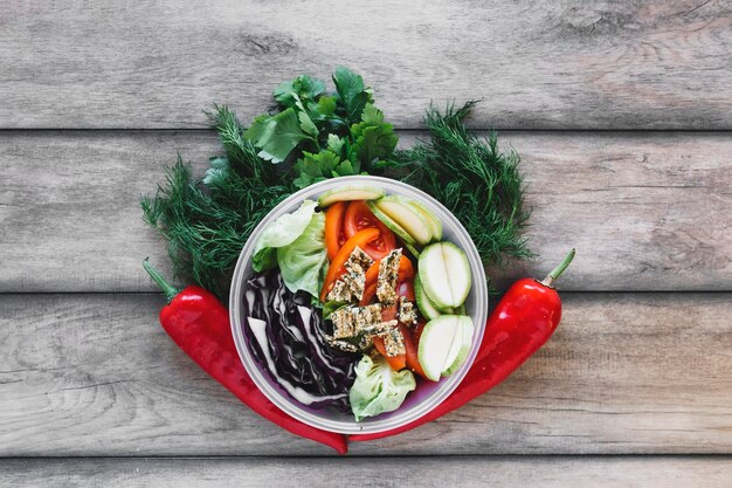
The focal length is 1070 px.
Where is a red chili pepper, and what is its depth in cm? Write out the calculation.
Position in the image: (503, 343)
Edge pixels: (372, 439), (573, 249)
Span in the image = √((573 - 372)² + (439 - 249)²) = 277 px
Actual span ≈ 17.6 cm
Distance from the camera = focal length × actual span / span in the image = 1070 × 17.6 / 277 = 68.0 cm
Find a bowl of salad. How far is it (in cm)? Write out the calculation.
Position in the image: (358, 304)
Edge pixels: (264, 393), (451, 215)
Span in the image = √((451 - 264)² + (393 - 215)²) = 258 px
Actual span ≈ 15.8 cm
Distance from the camera = focal length × actual span / span in the image = 1070 × 15.8 / 258 = 65.5 cm
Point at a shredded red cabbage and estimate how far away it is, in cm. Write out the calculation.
Position in the image: (295, 343)
Edge pixels: (248, 277), (344, 411)
Span in the image = √((344 - 248)² + (411 - 277)²) = 165 px
Actual span ≈ 10.1 cm
Distance from the camera = focal length × actual span / span in the image = 1070 × 10.1 / 165 = 65.5 cm
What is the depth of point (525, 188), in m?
0.71
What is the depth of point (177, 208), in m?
0.69
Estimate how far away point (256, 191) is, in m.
0.69
